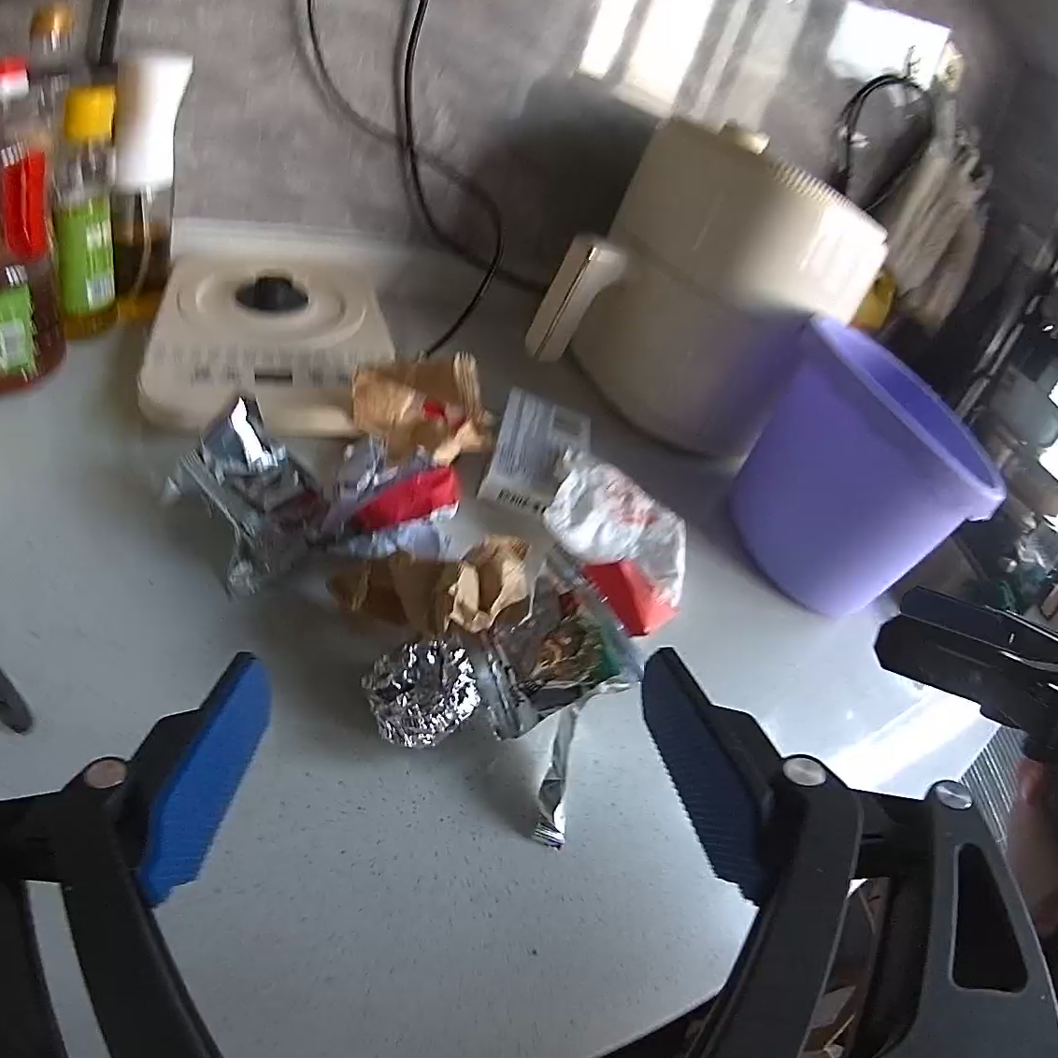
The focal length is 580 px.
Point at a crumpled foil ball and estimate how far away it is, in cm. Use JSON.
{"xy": [421, 692], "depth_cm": 21.4}
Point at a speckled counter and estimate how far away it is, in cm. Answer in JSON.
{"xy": [361, 919], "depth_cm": 17.4}
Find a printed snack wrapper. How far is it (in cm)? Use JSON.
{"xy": [562, 657], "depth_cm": 22.9}
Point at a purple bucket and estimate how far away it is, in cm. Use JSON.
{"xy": [861, 479], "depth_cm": 28.3}
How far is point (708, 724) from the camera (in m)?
0.083
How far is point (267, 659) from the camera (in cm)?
24.0
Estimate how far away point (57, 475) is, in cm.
27.1
